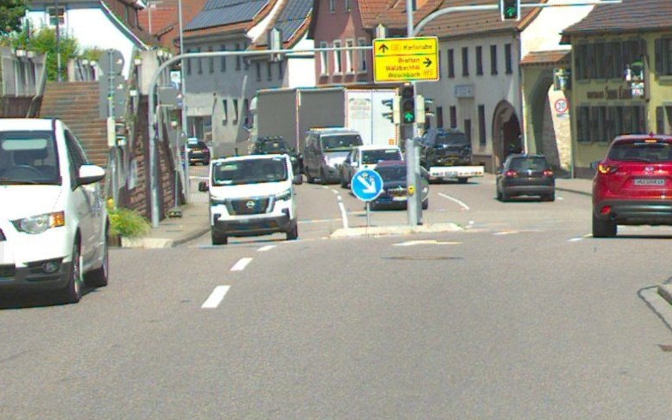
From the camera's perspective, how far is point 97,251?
938 inches

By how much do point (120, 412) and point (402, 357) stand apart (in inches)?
152

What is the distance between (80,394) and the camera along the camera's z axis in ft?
52.7

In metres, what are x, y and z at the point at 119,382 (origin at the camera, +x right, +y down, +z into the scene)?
(-1.21, 0.97, 16.61)

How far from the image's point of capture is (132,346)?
19.4 meters

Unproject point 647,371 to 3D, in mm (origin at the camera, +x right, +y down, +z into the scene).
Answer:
(1881, 975, 17665)

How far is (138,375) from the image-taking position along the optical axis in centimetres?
1724

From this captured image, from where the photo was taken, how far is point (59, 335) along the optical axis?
815 inches

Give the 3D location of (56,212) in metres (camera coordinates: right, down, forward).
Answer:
(-2.36, 0.02, 25.03)

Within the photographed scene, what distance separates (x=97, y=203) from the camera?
2518cm

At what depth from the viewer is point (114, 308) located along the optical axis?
2376cm

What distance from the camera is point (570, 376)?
56.4 feet

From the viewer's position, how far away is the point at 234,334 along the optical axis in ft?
66.5

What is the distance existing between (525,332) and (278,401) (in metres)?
5.29
